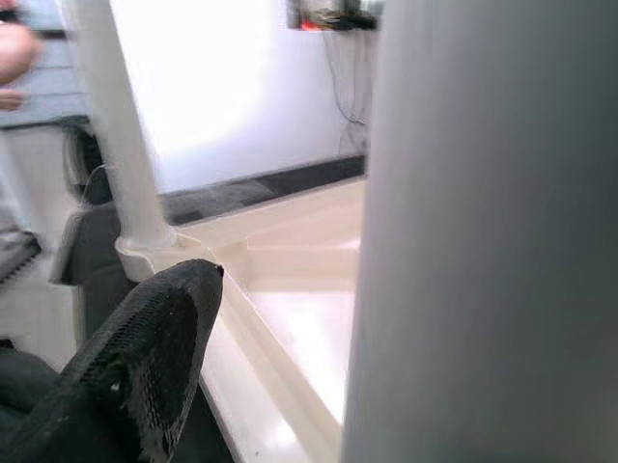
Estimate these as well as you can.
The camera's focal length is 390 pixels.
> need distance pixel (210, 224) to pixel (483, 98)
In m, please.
0.335m
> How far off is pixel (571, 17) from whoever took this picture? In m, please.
0.080m
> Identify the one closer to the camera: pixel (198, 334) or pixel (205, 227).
pixel (198, 334)
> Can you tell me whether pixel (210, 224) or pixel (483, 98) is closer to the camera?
pixel (483, 98)
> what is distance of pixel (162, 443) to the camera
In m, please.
0.067m
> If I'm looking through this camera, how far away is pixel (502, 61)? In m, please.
0.062m
